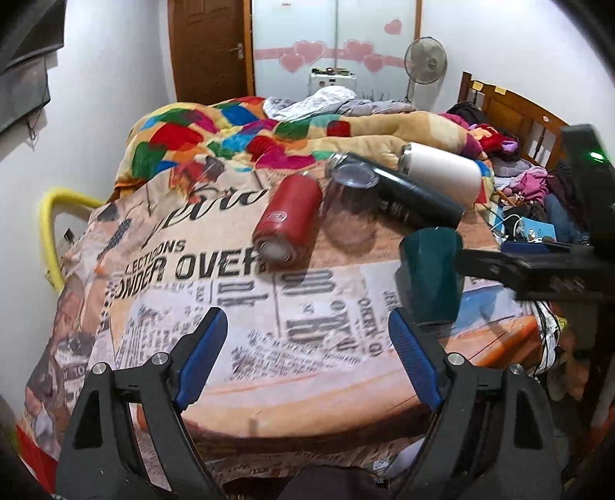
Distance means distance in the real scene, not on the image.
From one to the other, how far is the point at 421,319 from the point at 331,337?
0.089 meters

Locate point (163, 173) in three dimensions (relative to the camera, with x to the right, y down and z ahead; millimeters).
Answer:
(-382, -198, 520)

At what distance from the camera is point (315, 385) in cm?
18.8

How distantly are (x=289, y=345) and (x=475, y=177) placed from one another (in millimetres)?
359

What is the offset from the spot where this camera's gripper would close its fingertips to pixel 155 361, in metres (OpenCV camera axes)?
(-0.055, 0.006, -0.065)

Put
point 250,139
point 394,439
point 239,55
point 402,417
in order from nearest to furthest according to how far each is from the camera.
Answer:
1. point 402,417
2. point 394,439
3. point 250,139
4. point 239,55

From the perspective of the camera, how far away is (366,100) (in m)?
0.780

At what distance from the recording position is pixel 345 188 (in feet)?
0.817

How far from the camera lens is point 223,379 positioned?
189mm

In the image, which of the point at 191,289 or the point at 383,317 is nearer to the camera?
the point at 383,317

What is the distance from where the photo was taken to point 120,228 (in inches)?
18.36

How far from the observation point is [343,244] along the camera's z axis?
0.296 m

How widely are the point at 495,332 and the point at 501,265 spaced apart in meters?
0.174

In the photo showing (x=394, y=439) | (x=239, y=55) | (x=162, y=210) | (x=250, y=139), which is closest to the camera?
(x=394, y=439)

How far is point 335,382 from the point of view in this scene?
189mm

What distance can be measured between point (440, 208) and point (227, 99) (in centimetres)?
273.8

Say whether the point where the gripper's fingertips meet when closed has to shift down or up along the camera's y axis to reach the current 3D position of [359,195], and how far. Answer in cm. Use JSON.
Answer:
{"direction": "up", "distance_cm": 9.2}

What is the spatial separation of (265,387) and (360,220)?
0.211 metres

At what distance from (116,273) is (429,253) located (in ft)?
1.657

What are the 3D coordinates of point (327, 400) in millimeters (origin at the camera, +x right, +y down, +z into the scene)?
(17, 135, 178)

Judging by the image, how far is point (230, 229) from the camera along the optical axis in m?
0.319

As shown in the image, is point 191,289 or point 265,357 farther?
point 191,289

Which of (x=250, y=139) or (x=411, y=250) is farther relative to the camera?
(x=250, y=139)

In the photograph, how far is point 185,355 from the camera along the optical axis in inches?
2.83

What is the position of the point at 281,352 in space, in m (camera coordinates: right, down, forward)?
(-0.026, 0.099, 0.209)

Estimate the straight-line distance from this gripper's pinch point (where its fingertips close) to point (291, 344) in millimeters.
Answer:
103

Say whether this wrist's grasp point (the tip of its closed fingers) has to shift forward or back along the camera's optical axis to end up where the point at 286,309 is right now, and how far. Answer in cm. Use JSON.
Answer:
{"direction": "forward", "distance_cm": 10.8}
